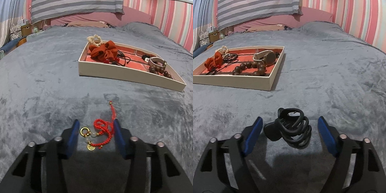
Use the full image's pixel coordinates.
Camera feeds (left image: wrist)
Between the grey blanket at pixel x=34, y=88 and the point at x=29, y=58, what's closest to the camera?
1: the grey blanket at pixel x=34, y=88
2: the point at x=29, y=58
1

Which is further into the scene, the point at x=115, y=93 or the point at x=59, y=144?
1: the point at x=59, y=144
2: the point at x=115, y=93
2

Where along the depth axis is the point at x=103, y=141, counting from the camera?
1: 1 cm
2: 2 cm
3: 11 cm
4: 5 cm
3

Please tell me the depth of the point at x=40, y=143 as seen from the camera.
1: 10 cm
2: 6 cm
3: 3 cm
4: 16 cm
1

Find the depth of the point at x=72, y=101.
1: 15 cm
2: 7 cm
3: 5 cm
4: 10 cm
1

